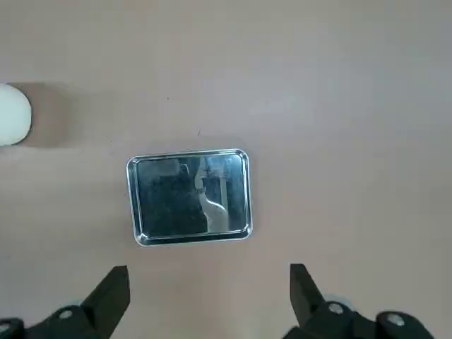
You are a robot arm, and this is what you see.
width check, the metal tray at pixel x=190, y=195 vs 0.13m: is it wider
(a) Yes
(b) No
a
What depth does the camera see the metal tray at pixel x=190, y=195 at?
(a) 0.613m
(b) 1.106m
a
